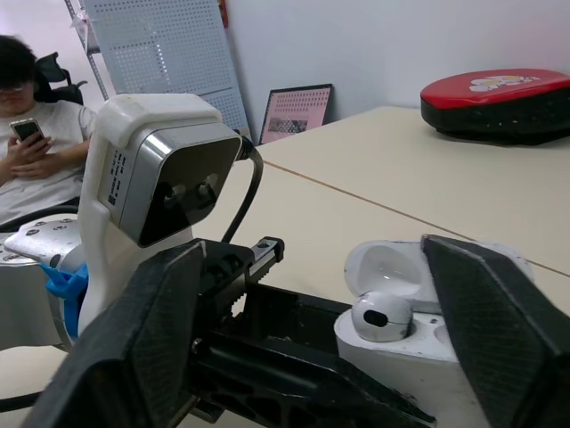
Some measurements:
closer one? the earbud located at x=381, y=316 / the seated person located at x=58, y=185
the earbud
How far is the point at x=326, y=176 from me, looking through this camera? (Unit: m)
0.480 m
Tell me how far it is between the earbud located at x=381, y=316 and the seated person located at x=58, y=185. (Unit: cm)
116.8 cm
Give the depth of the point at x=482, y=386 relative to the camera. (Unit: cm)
7.2 cm
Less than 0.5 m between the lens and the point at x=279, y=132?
no
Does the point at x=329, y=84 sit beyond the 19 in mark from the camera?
yes
